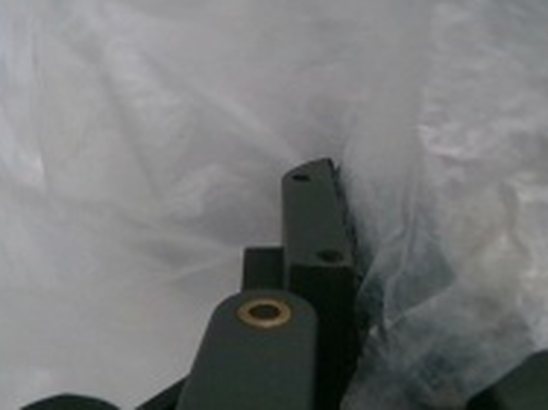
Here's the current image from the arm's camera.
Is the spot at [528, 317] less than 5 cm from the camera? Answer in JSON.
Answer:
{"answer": false}
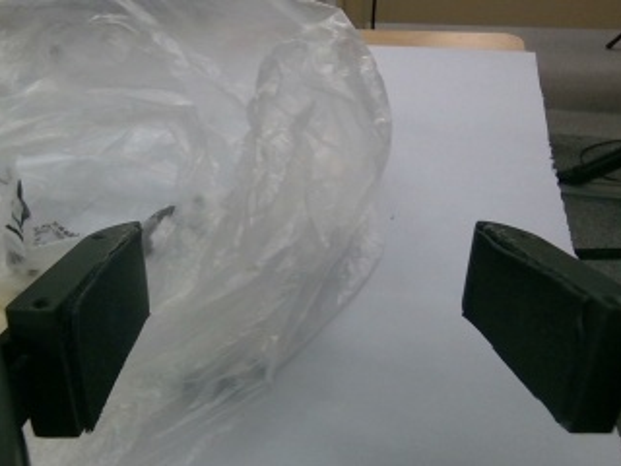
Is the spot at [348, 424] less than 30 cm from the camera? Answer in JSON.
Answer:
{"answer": true}
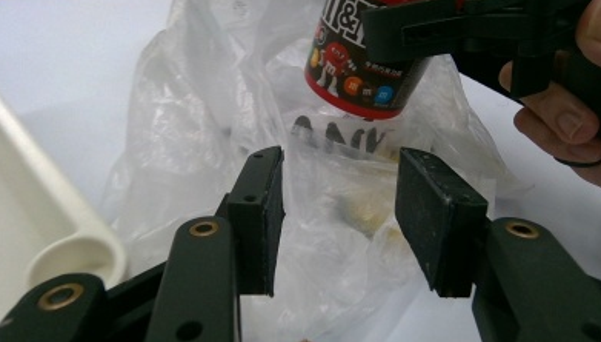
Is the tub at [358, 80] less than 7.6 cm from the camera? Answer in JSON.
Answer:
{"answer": false}
